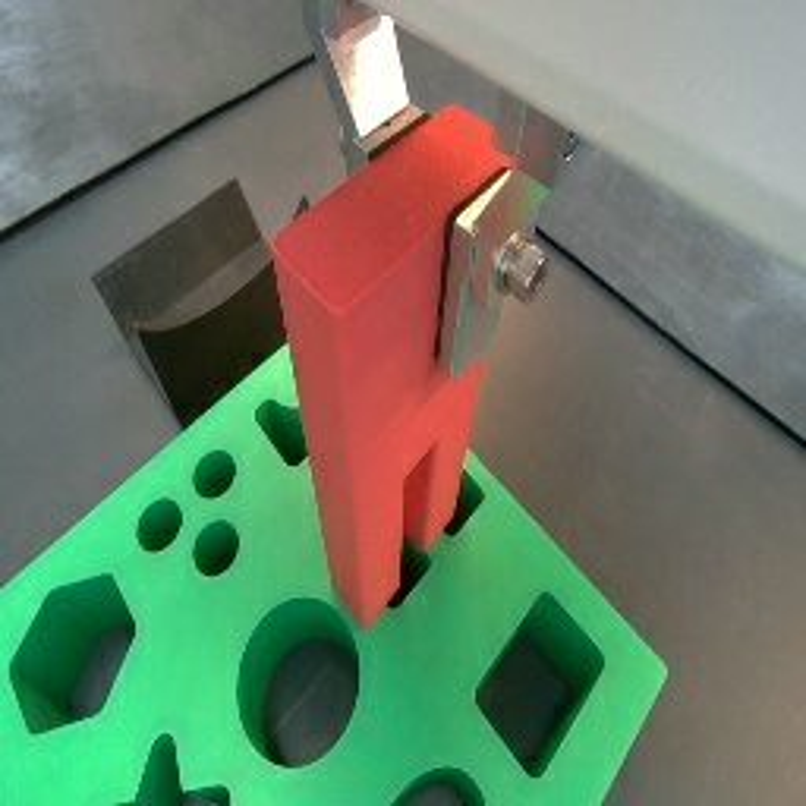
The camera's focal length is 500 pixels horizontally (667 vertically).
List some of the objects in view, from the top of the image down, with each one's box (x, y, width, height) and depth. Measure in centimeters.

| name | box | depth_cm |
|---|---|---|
| black plastic part | [94, 183, 193, 242] | 37.0 |
| green shape sorter board | [0, 349, 664, 457] | 21.7 |

